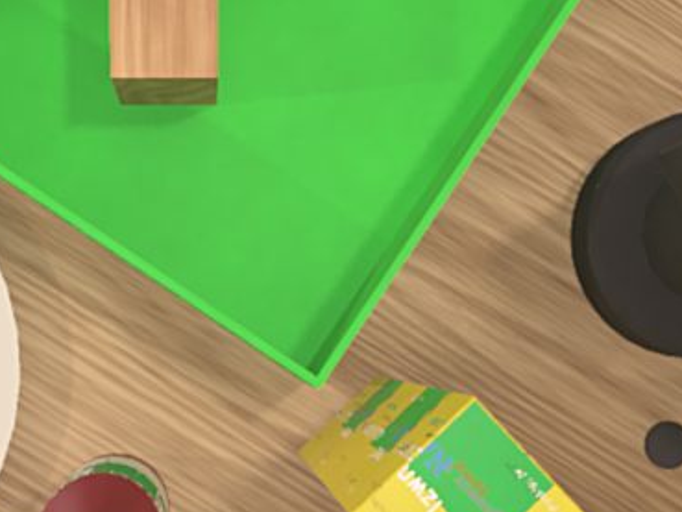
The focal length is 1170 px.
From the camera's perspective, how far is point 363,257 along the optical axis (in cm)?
60.5

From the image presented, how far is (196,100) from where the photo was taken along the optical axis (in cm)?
58.8

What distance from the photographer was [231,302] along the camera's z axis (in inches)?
23.44

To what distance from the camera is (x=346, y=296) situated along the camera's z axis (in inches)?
23.72

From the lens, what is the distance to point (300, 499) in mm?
596

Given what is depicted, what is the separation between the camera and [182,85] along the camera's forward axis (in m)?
0.55

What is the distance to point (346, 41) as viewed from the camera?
0.61 meters

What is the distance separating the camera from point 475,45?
0.62m
